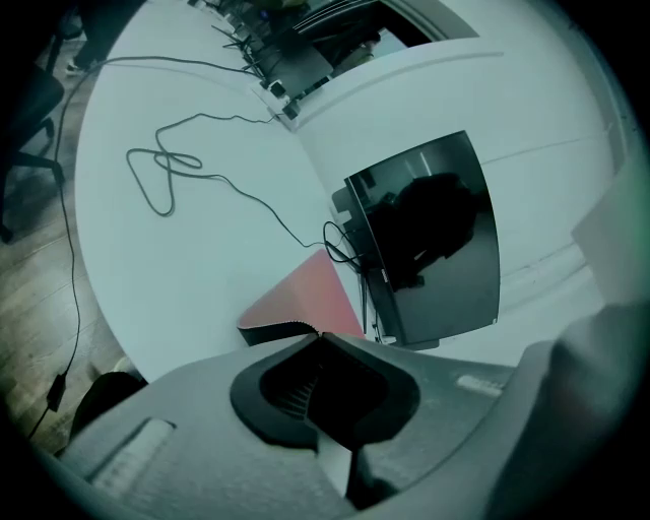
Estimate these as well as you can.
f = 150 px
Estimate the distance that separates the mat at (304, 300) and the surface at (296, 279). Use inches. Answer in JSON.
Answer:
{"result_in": 1.6}
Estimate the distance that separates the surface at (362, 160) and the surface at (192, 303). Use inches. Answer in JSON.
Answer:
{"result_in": 26.3}
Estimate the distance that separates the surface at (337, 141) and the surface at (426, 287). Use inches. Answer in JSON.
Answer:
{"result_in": 25.2}
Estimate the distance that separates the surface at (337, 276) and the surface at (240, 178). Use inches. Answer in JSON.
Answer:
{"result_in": 12.8}
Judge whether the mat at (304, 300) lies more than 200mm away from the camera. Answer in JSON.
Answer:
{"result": true}
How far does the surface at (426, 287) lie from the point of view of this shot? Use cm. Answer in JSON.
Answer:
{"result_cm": 41.4}
